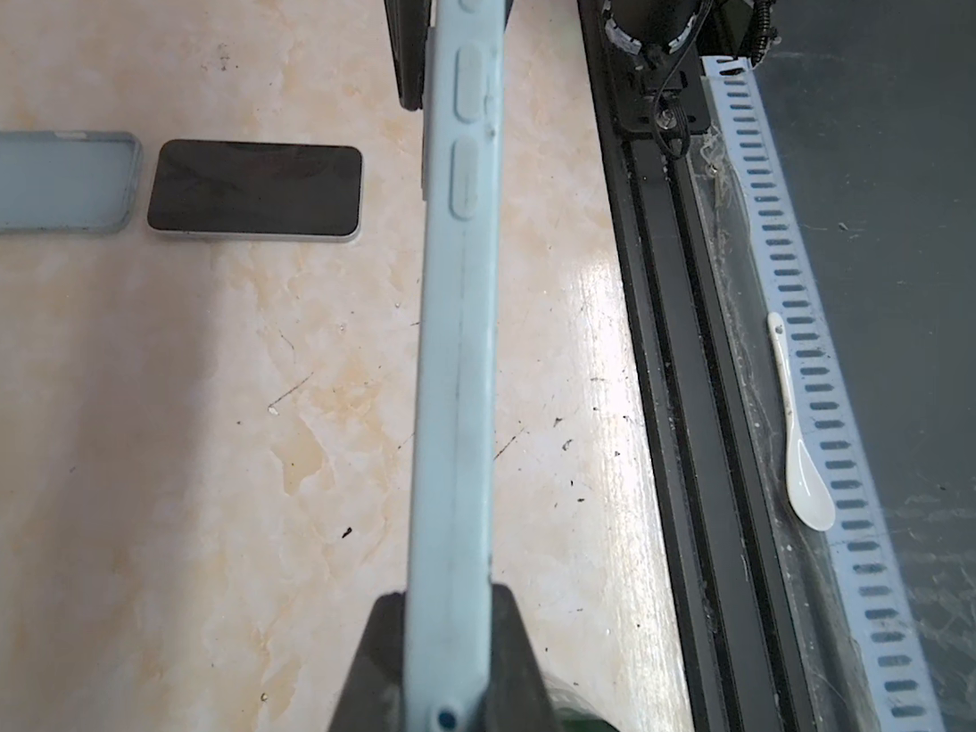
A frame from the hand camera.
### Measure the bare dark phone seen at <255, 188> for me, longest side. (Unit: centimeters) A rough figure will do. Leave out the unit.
15

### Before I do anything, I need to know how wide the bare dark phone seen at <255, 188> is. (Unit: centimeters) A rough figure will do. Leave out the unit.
7

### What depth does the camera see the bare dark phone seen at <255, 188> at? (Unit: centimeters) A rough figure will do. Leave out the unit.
43

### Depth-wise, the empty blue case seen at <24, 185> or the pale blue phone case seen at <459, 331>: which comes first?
pale blue phone case

